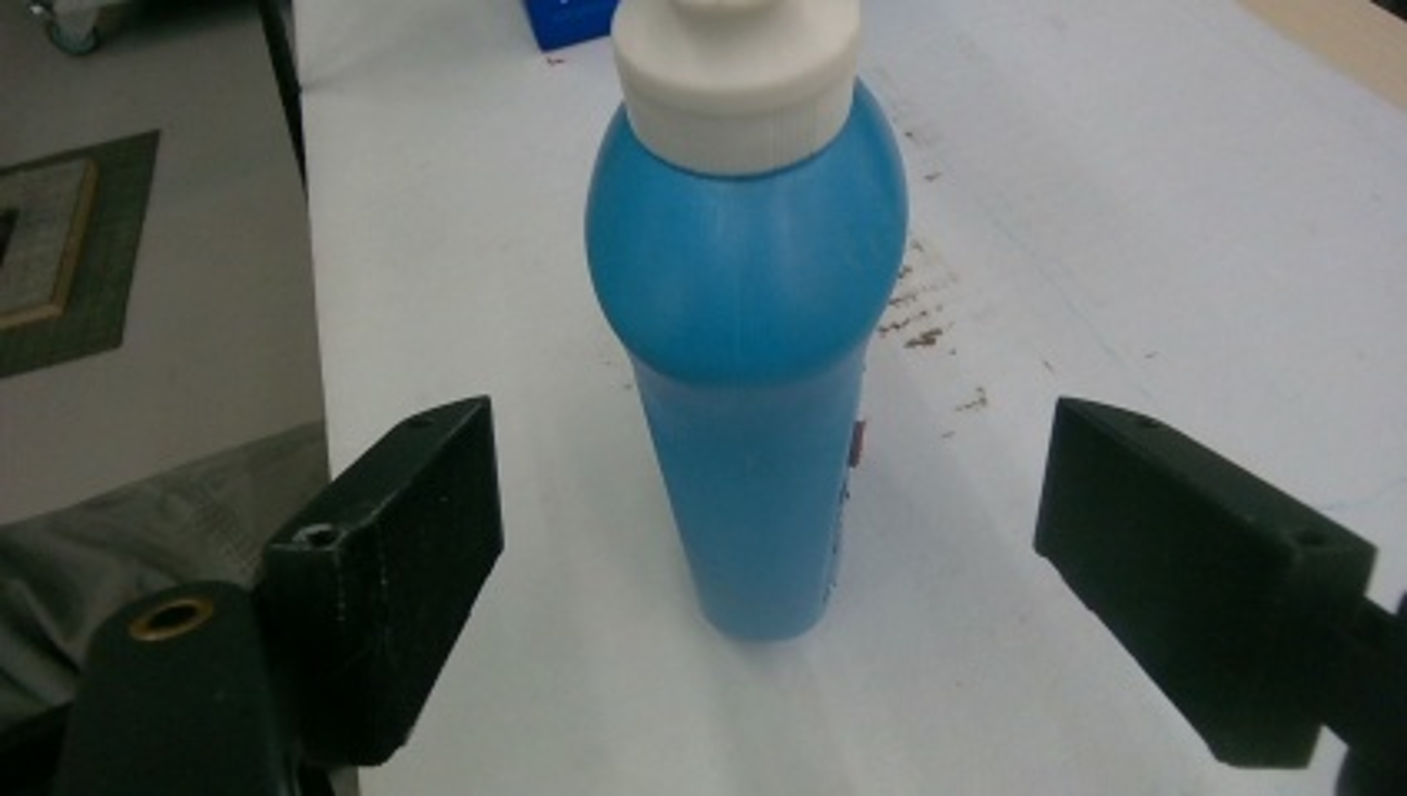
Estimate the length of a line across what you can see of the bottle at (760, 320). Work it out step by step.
Actual size ≈ 4.0 cm
Edges: (608, 320), (877, 320)
Apparent size = 877 - 608 = 269 px
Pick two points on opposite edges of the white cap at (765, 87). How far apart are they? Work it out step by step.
Actual size ≈ 2.9 cm
Edges: (625, 87), (851, 87)
Apparent size = 851 - 625 = 226 px
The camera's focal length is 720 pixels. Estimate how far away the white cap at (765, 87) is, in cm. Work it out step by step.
Distance = focal length * actual size / apparent size = 720 * 2.9 / 226 = 9.2 cm
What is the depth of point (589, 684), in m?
0.23
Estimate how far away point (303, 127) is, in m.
0.40
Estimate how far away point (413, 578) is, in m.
0.07
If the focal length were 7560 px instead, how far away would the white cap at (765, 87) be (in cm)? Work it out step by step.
Distance = focal length * actual size / apparent size = 7560 * 2.9 / 226 = 97.0 cm
